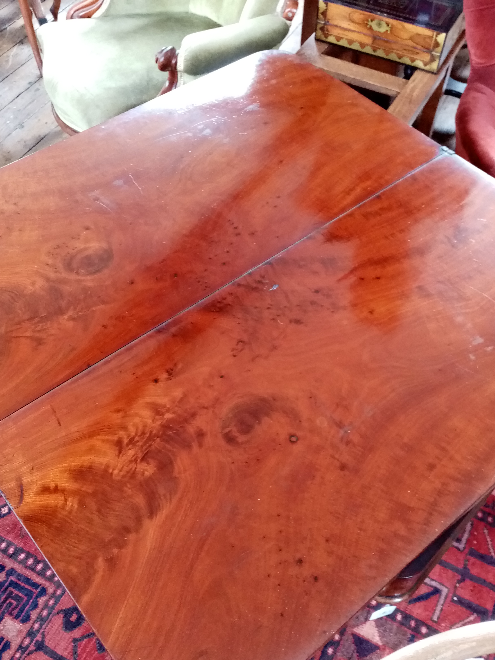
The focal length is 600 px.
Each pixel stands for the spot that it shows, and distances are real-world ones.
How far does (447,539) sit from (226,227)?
64cm

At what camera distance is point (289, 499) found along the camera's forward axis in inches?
29.4

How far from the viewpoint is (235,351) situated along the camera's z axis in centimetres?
90

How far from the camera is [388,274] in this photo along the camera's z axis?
1.00 metres

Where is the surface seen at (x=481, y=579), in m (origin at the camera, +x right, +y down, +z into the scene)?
(0.54, 0.57, 1.35)

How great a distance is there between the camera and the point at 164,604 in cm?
66

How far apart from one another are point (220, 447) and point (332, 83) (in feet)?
3.05

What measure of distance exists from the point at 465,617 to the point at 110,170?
1211 mm

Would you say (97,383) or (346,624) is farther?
(97,383)

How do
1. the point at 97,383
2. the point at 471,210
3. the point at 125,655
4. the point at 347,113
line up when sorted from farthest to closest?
the point at 347,113 > the point at 471,210 > the point at 97,383 > the point at 125,655

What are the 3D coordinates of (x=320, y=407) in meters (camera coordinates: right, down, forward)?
(0.10, 0.11, 0.84)

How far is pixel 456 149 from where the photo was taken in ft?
4.70

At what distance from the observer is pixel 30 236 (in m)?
1.05

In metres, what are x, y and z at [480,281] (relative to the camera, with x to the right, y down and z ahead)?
(0.38, -0.08, 0.98)

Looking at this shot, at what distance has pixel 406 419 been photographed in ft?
2.70

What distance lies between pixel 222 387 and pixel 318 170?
0.53m

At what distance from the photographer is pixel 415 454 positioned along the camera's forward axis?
2.59 ft

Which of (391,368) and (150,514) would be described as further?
(391,368)

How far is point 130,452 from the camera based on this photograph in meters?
0.80

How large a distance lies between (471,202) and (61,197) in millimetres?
754

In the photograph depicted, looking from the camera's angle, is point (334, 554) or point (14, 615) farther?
point (14, 615)

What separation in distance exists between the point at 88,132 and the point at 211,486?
83 cm

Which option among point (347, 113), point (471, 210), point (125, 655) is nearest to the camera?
point (125, 655)
